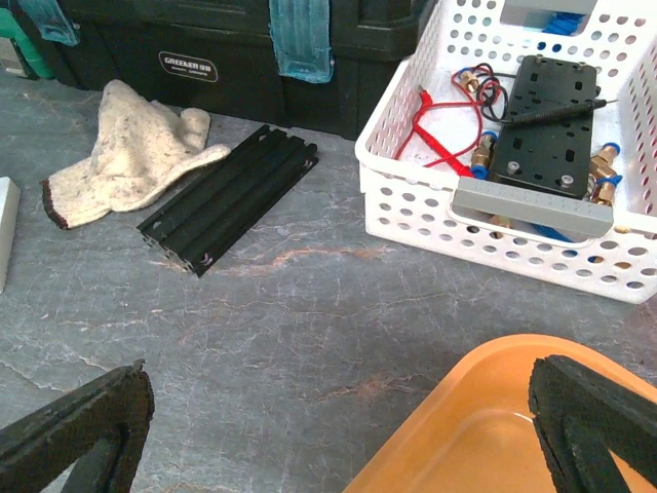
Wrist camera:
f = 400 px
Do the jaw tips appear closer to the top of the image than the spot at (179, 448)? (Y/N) Y.
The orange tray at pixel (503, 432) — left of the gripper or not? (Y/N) N.
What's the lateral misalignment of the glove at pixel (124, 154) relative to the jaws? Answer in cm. 16.7 centimeters left.
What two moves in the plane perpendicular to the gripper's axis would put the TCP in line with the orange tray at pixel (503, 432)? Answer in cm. Shift 9.2 centimeters right and 11.2 centimeters down.
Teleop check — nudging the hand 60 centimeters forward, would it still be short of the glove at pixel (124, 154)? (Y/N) N.
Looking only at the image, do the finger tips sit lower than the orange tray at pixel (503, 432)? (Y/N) N.
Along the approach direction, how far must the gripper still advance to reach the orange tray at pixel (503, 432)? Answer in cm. 7.4 centimeters ahead.
